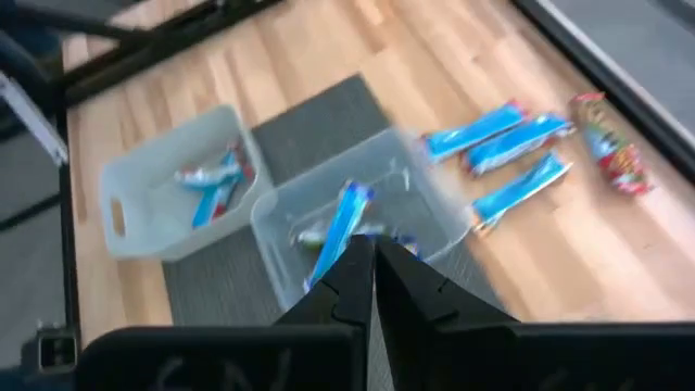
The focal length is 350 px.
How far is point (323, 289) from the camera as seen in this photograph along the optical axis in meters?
0.071

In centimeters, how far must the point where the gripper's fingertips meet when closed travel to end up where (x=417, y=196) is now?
32.6

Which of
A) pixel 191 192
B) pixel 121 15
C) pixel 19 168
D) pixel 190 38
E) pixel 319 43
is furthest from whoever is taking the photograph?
pixel 19 168

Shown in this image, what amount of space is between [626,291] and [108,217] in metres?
0.573

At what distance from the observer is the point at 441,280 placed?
0.075m

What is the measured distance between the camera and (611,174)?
0.378 metres

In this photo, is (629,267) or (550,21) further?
(550,21)

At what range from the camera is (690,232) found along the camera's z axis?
353 mm

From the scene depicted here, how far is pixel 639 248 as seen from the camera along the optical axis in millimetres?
358

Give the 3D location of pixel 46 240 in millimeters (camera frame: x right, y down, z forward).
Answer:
(-1375, 215, 1608)

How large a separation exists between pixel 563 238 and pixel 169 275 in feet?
1.551

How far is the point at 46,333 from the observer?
41.5 cm

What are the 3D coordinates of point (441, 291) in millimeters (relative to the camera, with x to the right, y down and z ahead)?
(19, 20, 71)

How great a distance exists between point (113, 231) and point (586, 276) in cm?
52.8

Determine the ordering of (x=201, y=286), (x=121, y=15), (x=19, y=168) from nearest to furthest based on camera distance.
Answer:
(x=201, y=286)
(x=121, y=15)
(x=19, y=168)

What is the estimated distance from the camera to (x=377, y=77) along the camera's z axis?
0.509 metres

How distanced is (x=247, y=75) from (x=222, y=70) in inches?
2.00

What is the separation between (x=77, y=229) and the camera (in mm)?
520

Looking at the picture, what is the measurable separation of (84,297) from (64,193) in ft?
0.599

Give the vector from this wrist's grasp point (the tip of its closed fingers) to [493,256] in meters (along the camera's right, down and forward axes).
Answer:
(0.151, 0.050, 0.276)

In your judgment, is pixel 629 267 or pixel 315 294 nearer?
pixel 315 294

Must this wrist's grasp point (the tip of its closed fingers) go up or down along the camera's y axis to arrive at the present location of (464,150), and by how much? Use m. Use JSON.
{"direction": "up", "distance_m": 0.071}

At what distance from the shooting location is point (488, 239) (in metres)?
0.393

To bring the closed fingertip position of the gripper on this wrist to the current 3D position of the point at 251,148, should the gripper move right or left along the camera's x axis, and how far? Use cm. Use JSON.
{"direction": "left", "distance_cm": 12.0}

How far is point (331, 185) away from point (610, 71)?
364mm

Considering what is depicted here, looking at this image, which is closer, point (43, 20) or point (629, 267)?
point (629, 267)

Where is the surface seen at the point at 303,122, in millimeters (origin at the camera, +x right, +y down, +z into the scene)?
(-60, -102, 505)
